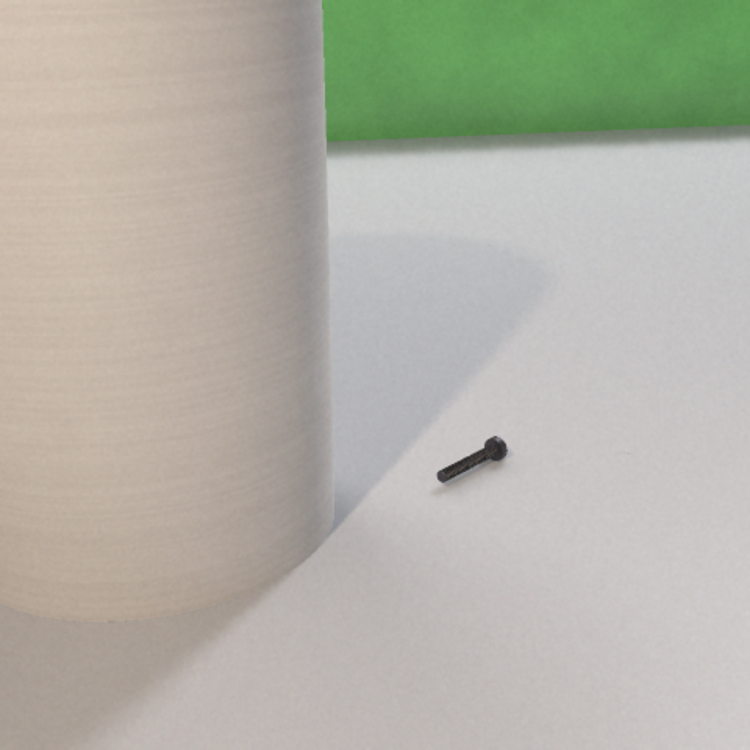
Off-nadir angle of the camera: 69°
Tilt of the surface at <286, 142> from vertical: 2°
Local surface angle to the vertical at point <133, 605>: 2°
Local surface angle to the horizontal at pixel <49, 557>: 88°
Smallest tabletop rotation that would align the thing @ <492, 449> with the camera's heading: 46°
